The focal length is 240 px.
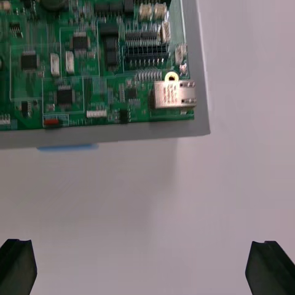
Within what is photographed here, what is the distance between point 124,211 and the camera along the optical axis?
0.285 m

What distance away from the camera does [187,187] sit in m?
0.291

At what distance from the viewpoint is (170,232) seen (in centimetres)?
28.6

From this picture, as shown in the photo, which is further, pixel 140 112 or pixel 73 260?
pixel 73 260

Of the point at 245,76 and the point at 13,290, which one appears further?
the point at 245,76

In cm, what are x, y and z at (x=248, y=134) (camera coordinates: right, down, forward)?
(12.4, -1.6, 29.4)

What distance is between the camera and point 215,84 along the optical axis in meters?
0.298

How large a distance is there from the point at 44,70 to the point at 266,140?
258 millimetres

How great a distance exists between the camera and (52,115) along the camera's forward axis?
15.2 centimetres

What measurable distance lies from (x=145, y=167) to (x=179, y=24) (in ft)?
0.563

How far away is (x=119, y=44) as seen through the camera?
0.157 meters

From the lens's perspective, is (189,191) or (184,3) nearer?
(184,3)

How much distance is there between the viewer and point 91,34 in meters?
0.157

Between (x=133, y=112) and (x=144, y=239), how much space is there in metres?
0.182

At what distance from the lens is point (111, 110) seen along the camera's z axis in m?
0.155

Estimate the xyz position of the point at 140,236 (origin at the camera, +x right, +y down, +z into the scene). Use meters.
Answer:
(-0.008, 0.102, 0.284)

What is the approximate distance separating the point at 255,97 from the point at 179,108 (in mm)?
194
